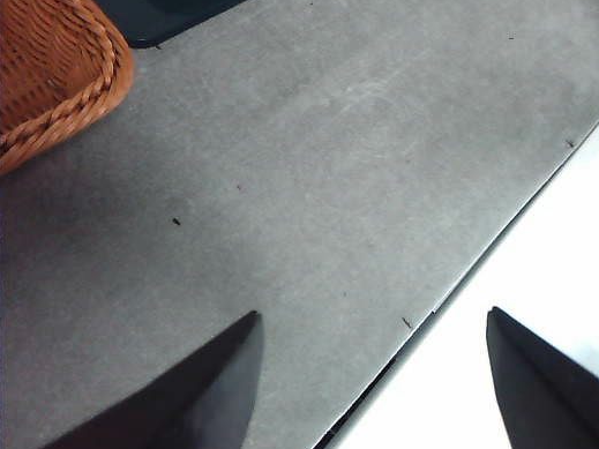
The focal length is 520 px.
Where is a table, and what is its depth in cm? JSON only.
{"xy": [344, 128], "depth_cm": 37.8}
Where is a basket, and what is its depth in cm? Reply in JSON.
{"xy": [51, 59], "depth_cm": 30.1}
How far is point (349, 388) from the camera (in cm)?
31.9
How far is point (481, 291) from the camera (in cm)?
37.2
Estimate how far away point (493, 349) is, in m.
0.114
